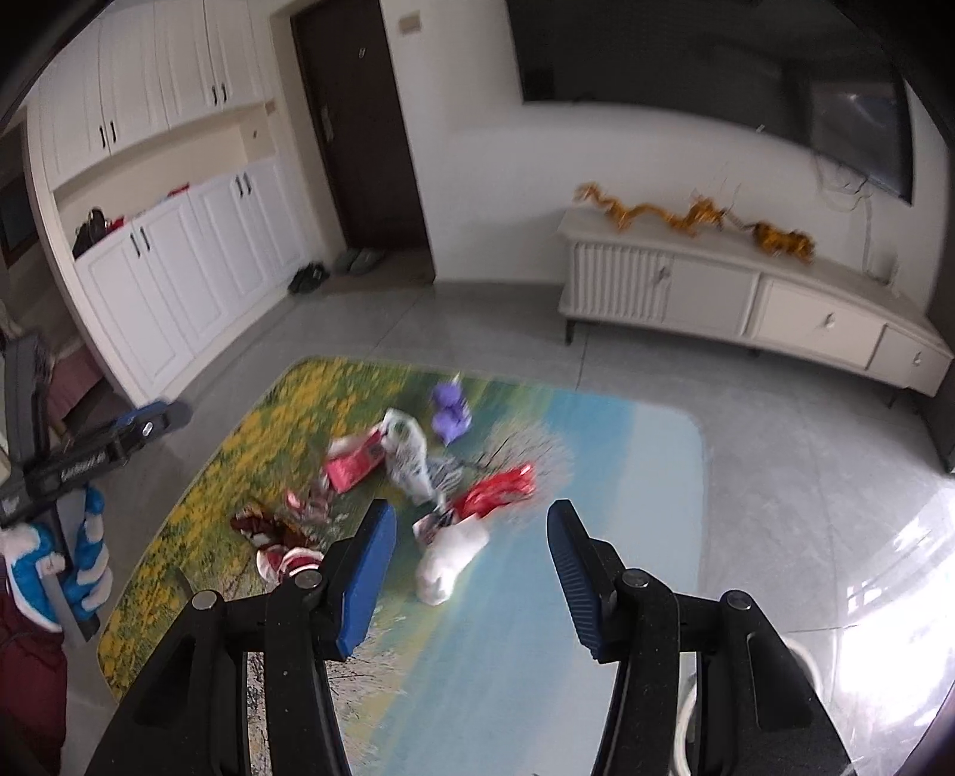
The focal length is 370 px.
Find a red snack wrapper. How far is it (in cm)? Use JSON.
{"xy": [512, 486], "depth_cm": 28.9}
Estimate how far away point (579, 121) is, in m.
0.874
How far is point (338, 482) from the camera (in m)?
0.341
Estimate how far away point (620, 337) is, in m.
1.210
